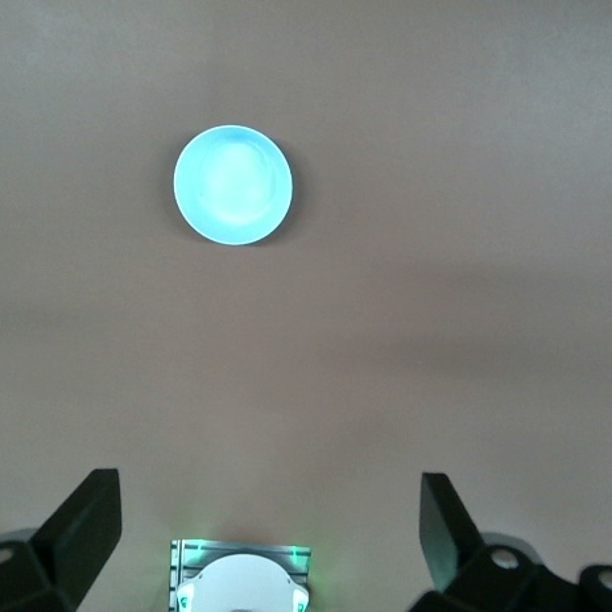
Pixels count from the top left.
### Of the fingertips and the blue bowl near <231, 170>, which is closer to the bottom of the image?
The fingertips are nearer the bottom of the image than the blue bowl near <231, 170>.

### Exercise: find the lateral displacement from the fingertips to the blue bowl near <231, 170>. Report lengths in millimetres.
70 mm left to line up with the blue bowl near <231, 170>.

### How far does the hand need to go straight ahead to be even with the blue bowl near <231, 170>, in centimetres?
Around 41.0 cm forward.

